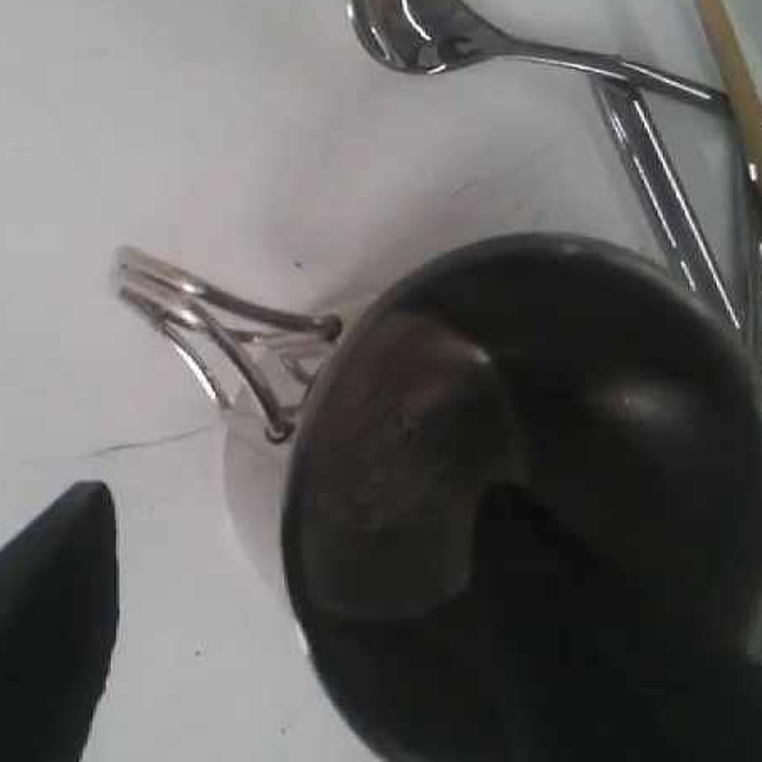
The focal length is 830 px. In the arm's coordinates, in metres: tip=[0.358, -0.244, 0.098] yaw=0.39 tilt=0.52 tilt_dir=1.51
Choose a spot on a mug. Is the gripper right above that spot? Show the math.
Mug: at (559, 392)
Where the gripper would land: (221, 496)
Gap right in the picture ≈ 0.066 m
Gap up in the picture ≈ 0.023 m
Picture right, in the arm's axes = (cos(yaw), sin(yaw)) = (cos(0.39), sin(0.39)) = (0.925, 0.380)
Picture up, in the arm's axes = (-sin(yaw), cos(yaw)) = (-0.380, 0.925)
Move = gap right * picture right + gap up * picture up = 0.066 * (0.925, 0.380) + 0.023 * (-0.380, 0.925) = (0.052, 0.046) m
Goal = tip + move = (0.358, -0.244) + (0.052, 0.046) = (0.410, -0.198) m
Length of the move = sqrt(0.052^2 + 0.046^2) = 0.069 m
Lined up (within 0.02 m)? 0.069 >= 0.02, so no
